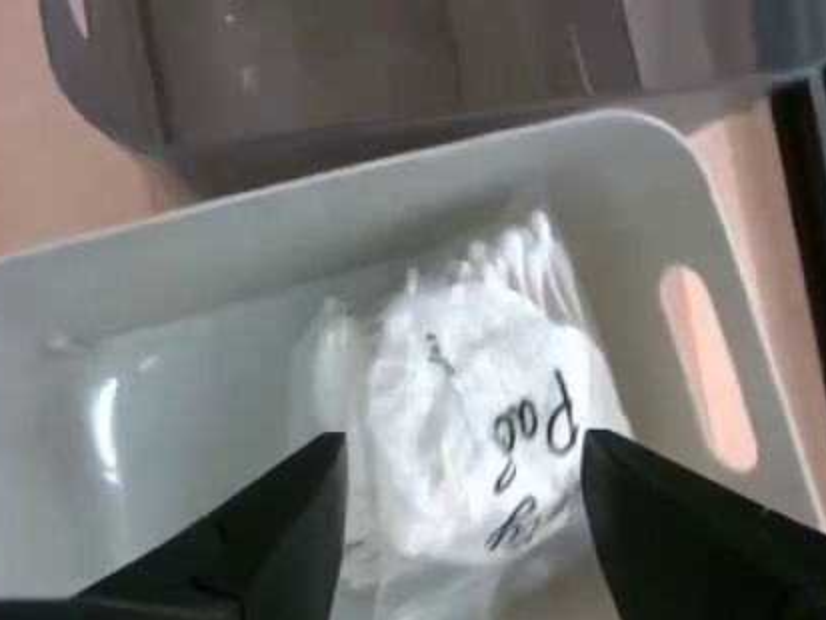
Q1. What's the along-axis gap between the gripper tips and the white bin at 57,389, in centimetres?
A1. 8.8cm

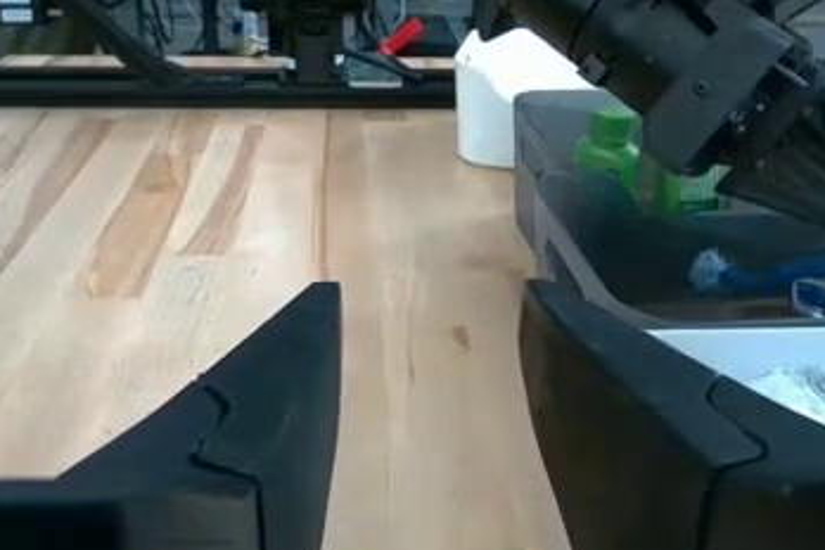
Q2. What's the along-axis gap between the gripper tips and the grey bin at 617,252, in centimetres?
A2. 27.4cm

